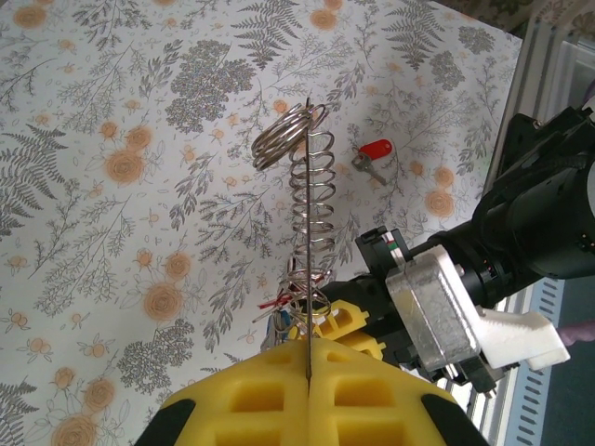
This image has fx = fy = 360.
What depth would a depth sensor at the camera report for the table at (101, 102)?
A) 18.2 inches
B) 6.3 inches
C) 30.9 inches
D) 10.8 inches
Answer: A
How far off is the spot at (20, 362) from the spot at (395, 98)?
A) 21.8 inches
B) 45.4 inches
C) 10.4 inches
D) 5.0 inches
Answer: A
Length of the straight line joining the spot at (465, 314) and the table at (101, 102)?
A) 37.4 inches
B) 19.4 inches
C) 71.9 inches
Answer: B
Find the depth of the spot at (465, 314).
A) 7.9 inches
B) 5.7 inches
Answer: B
